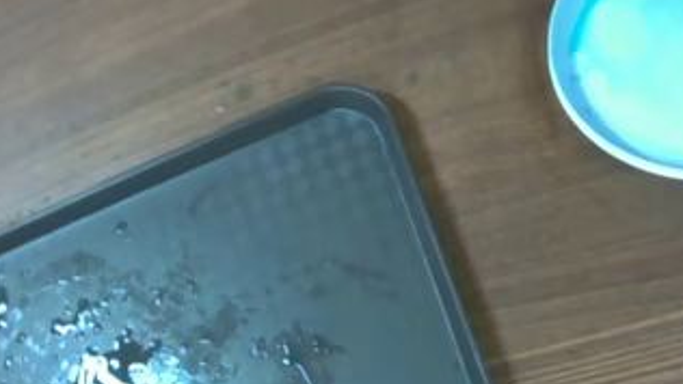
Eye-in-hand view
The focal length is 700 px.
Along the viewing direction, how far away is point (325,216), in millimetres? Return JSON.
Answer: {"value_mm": 492}
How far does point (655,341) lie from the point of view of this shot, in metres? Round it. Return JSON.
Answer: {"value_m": 0.41}
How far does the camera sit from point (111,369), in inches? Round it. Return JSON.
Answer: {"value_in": 20}
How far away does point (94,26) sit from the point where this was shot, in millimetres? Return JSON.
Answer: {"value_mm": 623}
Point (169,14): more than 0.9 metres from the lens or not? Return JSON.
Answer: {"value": false}
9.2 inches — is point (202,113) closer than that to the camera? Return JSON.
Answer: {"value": false}
